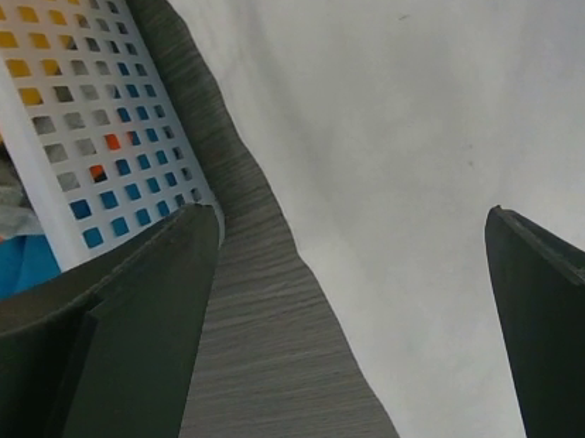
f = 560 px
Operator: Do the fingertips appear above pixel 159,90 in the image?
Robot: Nope
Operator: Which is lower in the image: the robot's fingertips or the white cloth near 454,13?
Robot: The robot's fingertips
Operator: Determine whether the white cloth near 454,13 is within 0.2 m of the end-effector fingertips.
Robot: Yep
